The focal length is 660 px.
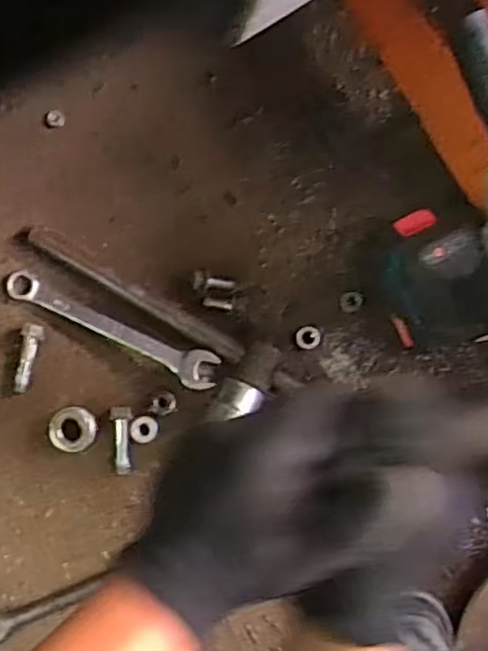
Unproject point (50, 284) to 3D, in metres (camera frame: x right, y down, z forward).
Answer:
(-0.176, -0.038, 0.597)

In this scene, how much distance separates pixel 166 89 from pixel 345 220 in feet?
0.657

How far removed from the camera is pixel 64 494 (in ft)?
1.881

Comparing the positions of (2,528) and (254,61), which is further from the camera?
(254,61)

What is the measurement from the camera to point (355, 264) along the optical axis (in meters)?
0.619

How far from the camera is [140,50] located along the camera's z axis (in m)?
0.634

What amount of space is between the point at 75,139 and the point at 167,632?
18.62 inches

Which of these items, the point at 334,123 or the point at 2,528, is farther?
the point at 334,123

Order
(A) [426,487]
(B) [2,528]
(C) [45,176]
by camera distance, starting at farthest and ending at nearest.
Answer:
(C) [45,176]
(B) [2,528]
(A) [426,487]

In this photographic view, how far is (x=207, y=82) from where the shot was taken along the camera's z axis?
0.638m

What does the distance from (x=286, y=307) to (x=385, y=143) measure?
0.530 ft

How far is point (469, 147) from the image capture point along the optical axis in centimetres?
58.6

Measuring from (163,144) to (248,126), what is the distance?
0.077 m

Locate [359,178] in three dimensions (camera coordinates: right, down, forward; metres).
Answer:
(0.097, -0.124, 0.630)

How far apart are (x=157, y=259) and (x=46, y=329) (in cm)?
11.9

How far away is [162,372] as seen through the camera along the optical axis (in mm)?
589

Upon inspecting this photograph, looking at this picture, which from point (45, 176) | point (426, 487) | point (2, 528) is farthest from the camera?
point (45, 176)

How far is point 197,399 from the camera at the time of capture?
1.915ft

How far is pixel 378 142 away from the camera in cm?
63.3

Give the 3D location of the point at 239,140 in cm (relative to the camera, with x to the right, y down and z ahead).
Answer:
(-0.8, -16.4, 63.8)

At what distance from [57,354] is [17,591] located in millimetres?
219

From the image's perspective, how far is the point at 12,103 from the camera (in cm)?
62.4
